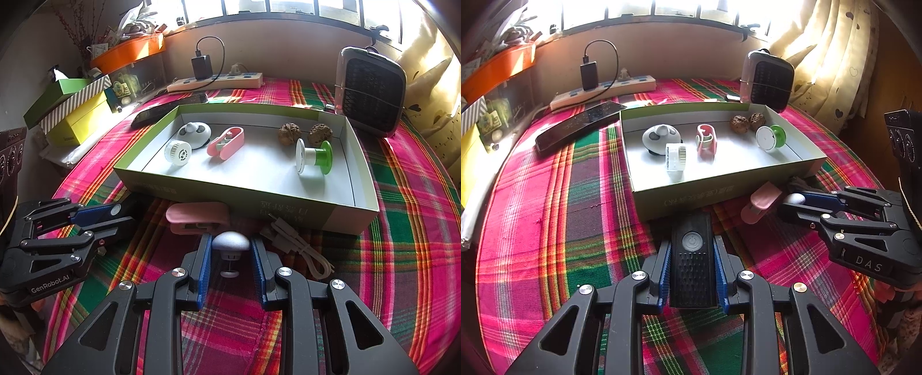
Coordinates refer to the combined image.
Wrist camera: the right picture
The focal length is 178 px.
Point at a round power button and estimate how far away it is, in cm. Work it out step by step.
Pixel: (692, 242)
Endpoints: (682, 241), (702, 241)
Apparent size = 702 - 682 = 20 px
Real size: about 1.3 cm
Distance from the camera = focal length * real size / apparent size = 178 * 1.3 / 20 = 11.6 cm
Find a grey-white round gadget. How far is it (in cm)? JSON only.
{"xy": [659, 137], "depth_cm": 18.5}
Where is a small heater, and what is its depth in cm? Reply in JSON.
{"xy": [766, 77], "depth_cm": 26.9}
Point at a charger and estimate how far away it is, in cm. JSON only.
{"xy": [589, 76], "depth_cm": 28.0}
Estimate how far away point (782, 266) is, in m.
0.125
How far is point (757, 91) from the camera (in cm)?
29.2
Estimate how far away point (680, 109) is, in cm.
22.3
